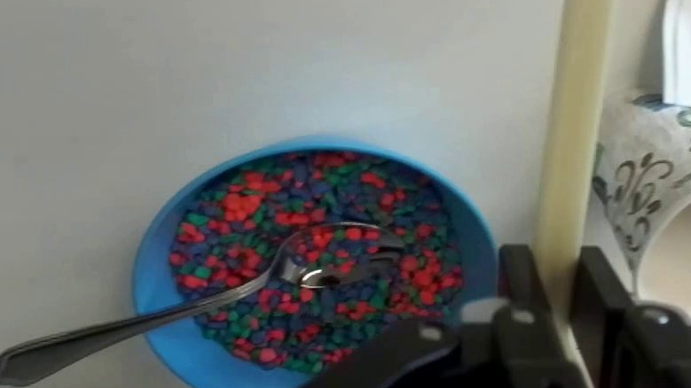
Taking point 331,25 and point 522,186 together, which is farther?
point 522,186

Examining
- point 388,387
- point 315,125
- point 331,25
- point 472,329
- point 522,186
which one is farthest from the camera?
point 522,186

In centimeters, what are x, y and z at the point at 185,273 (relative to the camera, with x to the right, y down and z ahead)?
(-7.7, 3.9, 33.1)

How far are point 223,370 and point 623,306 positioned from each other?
276 mm

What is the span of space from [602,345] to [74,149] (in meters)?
0.29

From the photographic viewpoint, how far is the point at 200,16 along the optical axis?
311 millimetres

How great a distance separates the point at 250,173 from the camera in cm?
30.6

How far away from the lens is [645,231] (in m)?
0.26

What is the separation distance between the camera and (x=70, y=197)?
35.8cm

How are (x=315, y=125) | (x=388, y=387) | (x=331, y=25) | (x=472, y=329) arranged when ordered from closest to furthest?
(x=388, y=387) < (x=472, y=329) < (x=331, y=25) < (x=315, y=125)

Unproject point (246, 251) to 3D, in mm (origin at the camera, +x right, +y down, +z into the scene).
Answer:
(-49, 29, 336)

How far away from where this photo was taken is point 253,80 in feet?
1.07

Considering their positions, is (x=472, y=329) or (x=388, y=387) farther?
(x=472, y=329)

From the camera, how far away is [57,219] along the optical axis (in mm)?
365

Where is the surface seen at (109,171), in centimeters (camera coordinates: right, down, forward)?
(-11.8, -1.1, 35.1)

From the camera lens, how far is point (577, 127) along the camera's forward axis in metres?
0.14

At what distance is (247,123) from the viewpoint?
1.115ft

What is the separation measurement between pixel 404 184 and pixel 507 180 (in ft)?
0.25

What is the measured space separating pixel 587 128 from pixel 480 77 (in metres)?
0.20

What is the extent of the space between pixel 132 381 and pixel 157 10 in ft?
0.80

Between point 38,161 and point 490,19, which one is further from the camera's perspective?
point 38,161

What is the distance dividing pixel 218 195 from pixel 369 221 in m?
0.08

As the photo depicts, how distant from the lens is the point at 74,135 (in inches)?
13.38
